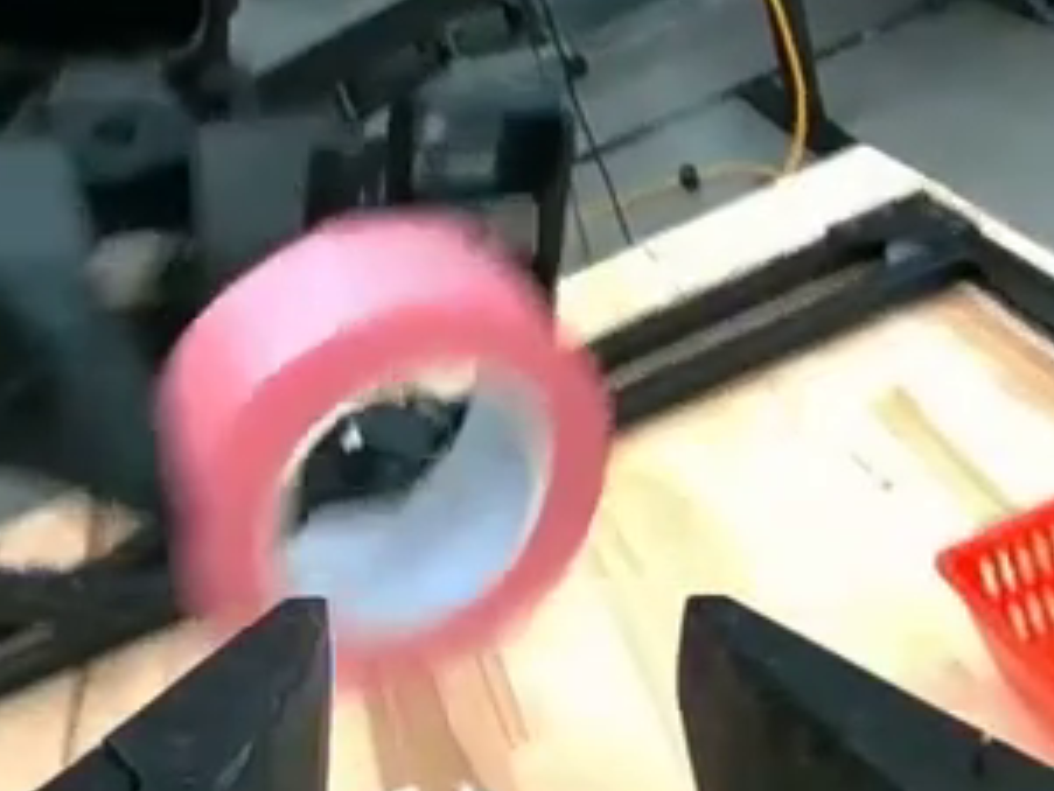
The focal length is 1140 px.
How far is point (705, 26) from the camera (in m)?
3.146
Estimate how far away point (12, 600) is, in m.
0.612
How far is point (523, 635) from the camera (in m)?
0.526
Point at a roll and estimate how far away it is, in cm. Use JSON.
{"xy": [386, 302], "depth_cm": 13.0}
